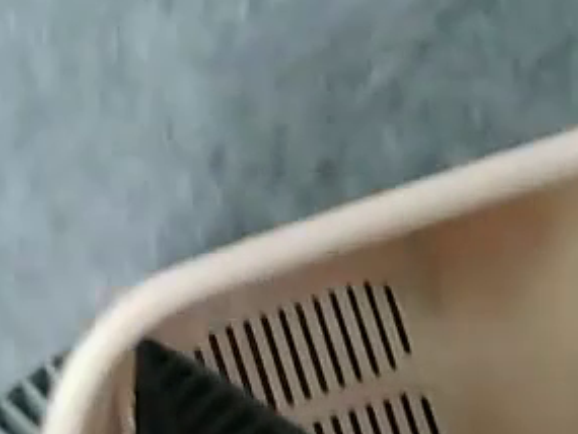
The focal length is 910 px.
* **camera-to-spot at pixel (215, 124) distance:** 9.6 in
* **the spot at pixel (7, 15) depth from viewpoint:** 9.6 in
* **depth of the spot at pixel (345, 345):** 9.3 in
* **the spot at pixel (250, 78) z-depth:** 9.6 in
* **depth reading for the spot at pixel (447, 398):** 9.3 in
* **the spot at pixel (370, 13) depth estimate:** 9.8 in
* **viewer distance to the spot at pixel (102, 240):** 9.4 in
